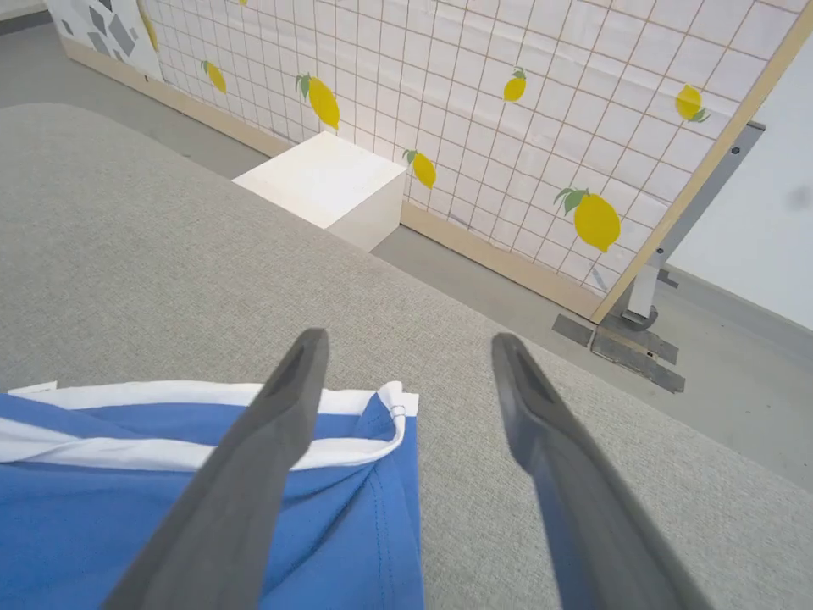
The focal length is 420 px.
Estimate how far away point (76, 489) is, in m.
0.191
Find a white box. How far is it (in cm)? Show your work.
Pixel: (323, 186)
Opposite edges: (279, 154), (399, 216)
Apparent span = √((399 - 279)² + (216 - 154)²) = 135 px
Physical span ≈ 27.2 cm
Distance = focal length × physical span / apparent span = 420 × 27.2 / 135 = 84.6 cm
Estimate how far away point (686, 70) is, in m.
0.511
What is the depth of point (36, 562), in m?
0.173
